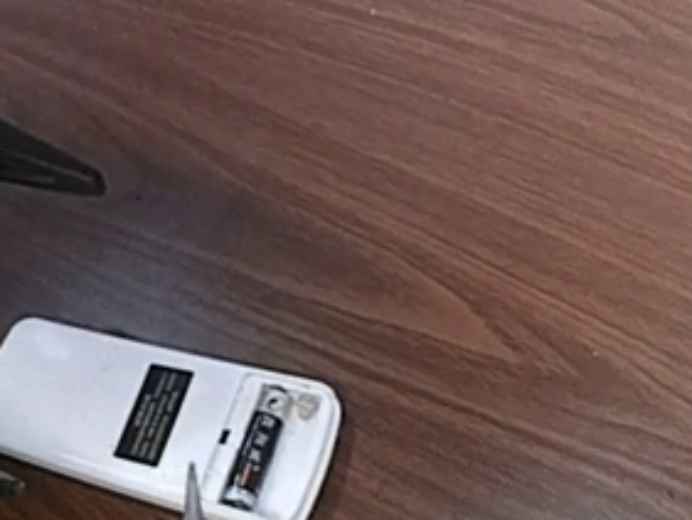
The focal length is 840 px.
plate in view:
nope
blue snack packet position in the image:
no blue snack packet in this image
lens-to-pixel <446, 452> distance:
0.276 meters
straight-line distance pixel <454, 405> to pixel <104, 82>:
0.245 meters
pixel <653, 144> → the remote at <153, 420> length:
0.234 meters
